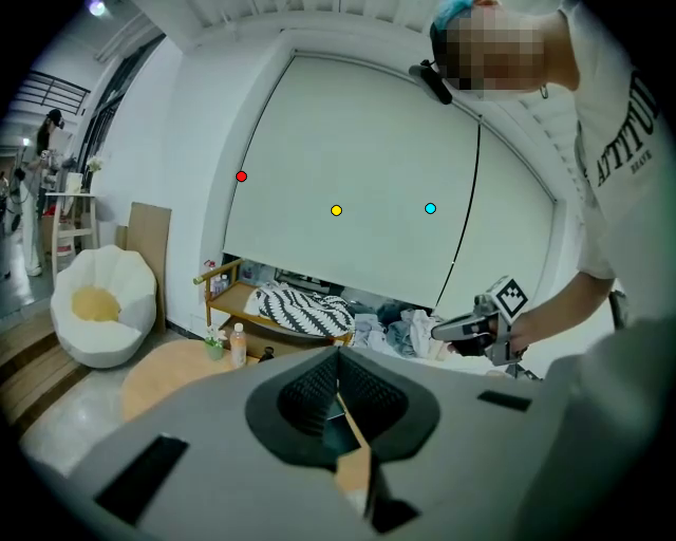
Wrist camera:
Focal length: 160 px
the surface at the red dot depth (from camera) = 93.3 cm
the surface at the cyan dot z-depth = 104.1 cm
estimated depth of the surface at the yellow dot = 102.2 cm
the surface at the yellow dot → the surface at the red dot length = 73.4 cm
